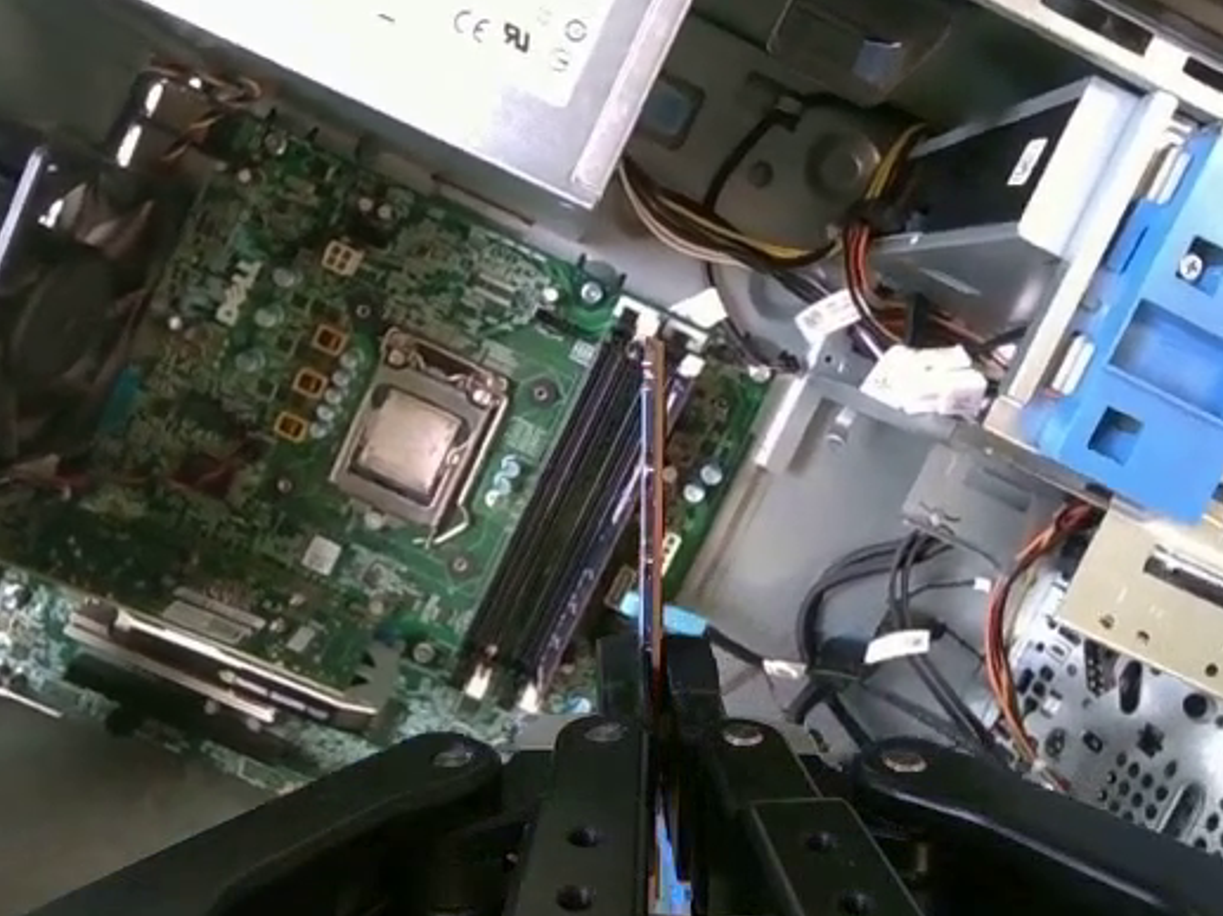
to get centred horizontally in the frame, the green motherboard at (348,386) needs to go right.
Toward the green motherboard at (348,386), the CPU socket at (431,408) needs a camera-frame move of 0.03 meters to the left, 0.01 meters up and 0.00 meters forward.
